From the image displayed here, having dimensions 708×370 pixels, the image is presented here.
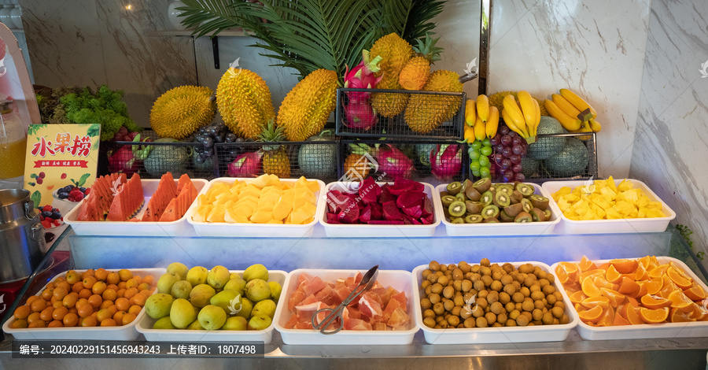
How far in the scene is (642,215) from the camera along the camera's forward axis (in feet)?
6.62

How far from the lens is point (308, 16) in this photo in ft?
8.86

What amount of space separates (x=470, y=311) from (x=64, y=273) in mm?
1619

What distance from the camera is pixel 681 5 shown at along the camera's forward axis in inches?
90.4

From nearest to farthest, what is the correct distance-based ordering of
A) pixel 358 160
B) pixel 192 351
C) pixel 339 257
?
pixel 192 351, pixel 339 257, pixel 358 160

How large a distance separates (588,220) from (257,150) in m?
1.59

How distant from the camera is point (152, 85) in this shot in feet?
11.3

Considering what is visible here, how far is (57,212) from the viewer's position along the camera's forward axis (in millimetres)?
2215

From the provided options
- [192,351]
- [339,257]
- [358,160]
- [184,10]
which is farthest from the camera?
[184,10]

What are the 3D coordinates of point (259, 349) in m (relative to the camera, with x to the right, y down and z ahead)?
(-0.33, 0.56, 1.64)

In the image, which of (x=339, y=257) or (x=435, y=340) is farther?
(x=339, y=257)

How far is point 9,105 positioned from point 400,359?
7.21ft

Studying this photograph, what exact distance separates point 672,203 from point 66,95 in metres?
3.17

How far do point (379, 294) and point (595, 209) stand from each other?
1001 millimetres

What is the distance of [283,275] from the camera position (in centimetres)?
194

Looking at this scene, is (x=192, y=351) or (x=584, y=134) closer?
(x=192, y=351)

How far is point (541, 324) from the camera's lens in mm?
1672

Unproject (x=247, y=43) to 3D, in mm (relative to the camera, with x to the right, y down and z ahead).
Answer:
(-713, -944, 3201)

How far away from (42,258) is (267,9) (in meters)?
1.67

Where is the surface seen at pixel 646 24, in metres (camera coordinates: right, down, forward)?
(1.57, -0.87, 2.58)

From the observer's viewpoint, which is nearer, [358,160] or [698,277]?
[698,277]

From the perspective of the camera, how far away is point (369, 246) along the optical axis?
2.00 m

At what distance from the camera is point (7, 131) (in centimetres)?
236
